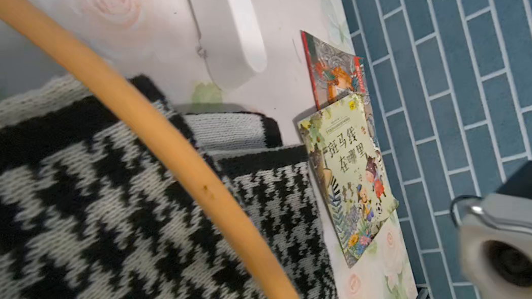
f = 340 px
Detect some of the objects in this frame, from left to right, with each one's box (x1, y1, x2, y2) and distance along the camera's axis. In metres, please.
1. yellow children's book: [299, 95, 397, 266], 0.467 m
2. red children's book: [301, 31, 375, 138], 0.501 m

